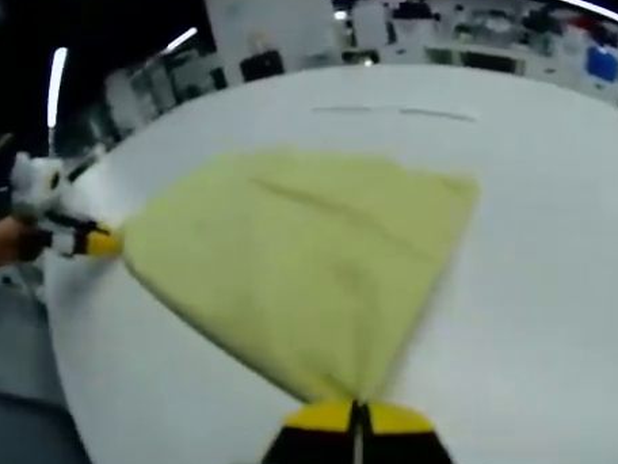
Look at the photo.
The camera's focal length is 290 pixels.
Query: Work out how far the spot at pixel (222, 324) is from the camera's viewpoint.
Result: The spot at pixel (222, 324) sits about 16 centimeters away.
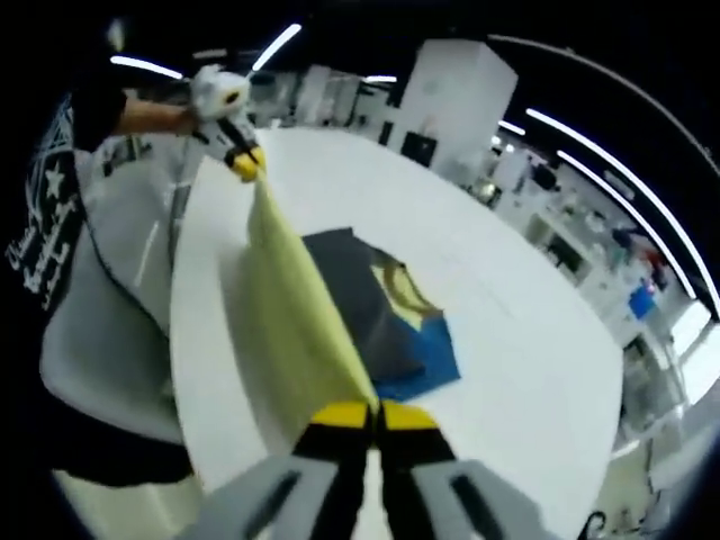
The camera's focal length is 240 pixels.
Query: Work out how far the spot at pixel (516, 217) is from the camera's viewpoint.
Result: The spot at pixel (516, 217) sits about 191 centimeters away.
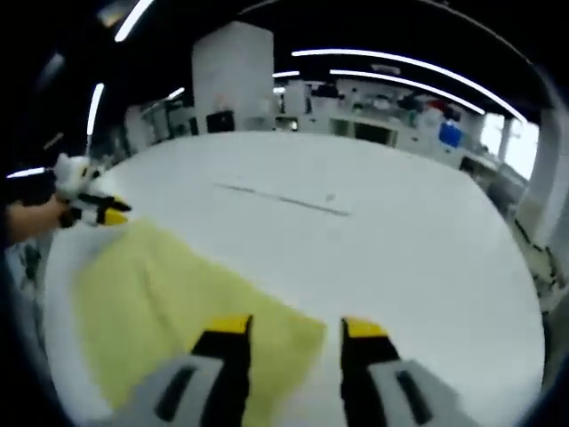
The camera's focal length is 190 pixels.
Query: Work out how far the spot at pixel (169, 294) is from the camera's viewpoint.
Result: The spot at pixel (169, 294) sits about 16 centimeters away.
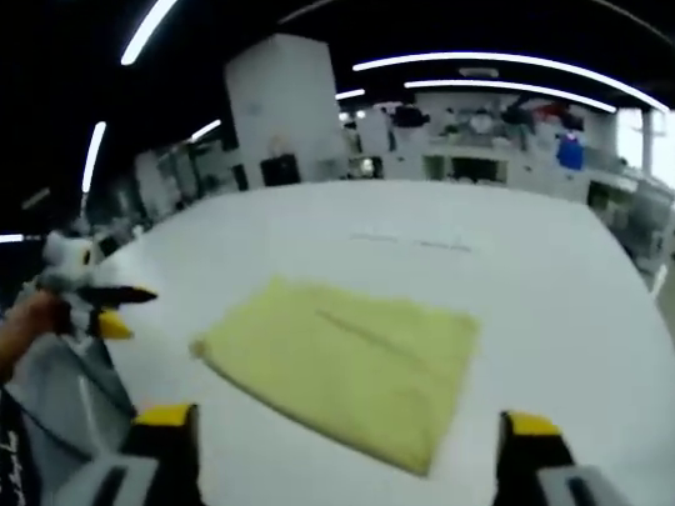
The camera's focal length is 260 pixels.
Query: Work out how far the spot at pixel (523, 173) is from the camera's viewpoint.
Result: The spot at pixel (523, 173) sits about 177 centimeters away.
